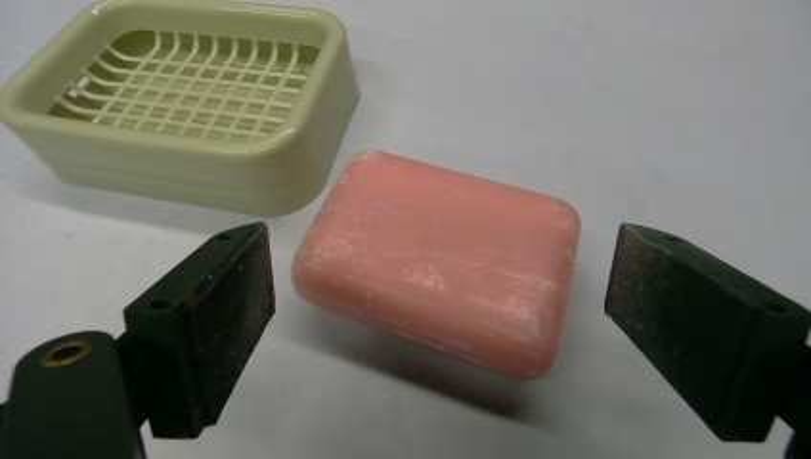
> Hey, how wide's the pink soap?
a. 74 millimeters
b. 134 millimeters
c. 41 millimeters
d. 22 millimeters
a
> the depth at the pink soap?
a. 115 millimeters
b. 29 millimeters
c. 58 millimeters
a
